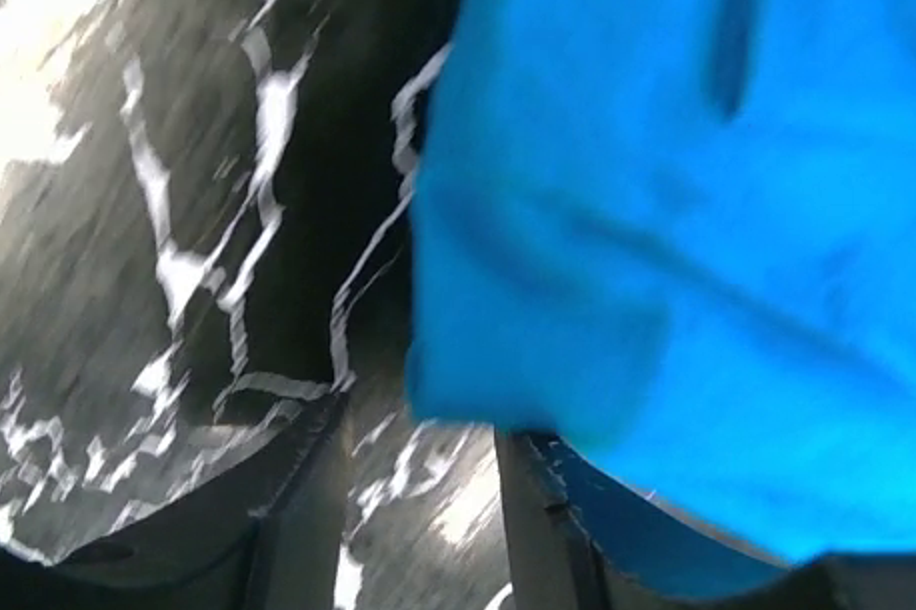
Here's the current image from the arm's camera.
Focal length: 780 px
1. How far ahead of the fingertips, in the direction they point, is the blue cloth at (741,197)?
Ignoring sideways offset, the blue cloth is ahead of the fingertips along the gripper's axis by 0.027 meters.
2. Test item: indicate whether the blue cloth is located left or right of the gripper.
The lateral correction needed for the blue cloth is to the right.
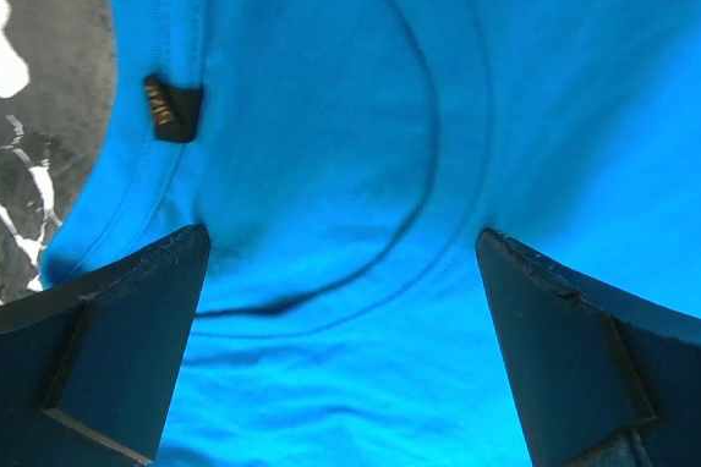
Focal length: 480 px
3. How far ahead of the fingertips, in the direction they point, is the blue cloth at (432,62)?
Ignoring sideways offset, the blue cloth is ahead of the fingertips along the gripper's axis by 0.020 meters.
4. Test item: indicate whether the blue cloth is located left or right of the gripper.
The lateral correction needed for the blue cloth is to the right.
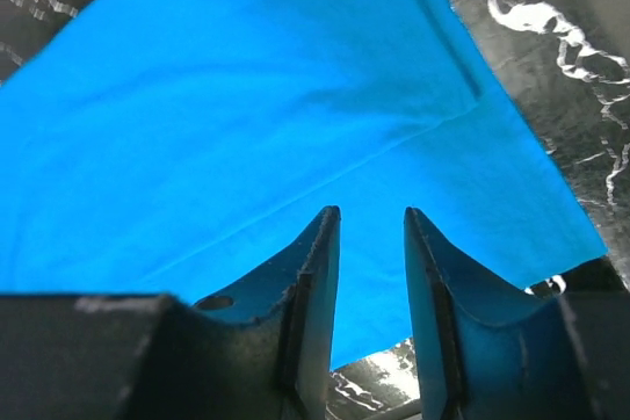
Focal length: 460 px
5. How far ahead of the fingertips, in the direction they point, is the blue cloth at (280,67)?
Ignoring sideways offset, the blue cloth is ahead of the fingertips along the gripper's axis by 0.122 meters.
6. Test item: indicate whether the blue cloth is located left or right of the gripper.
The lateral correction needed for the blue cloth is to the left.
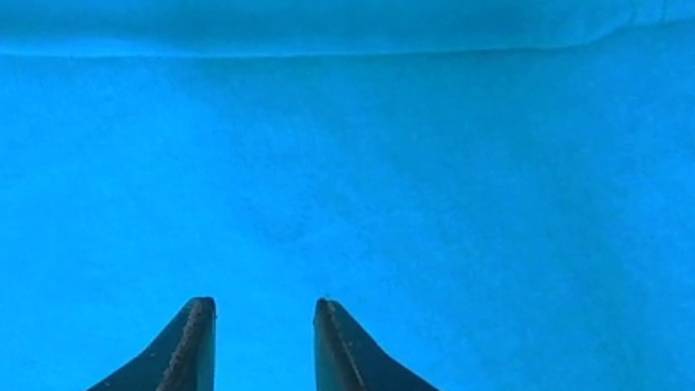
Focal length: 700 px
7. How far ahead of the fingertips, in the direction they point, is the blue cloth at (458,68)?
Ignoring sideways offset, the blue cloth is ahead of the fingertips along the gripper's axis by 0.077 meters.
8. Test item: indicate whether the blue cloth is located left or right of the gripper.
The lateral correction needed for the blue cloth is to the right.
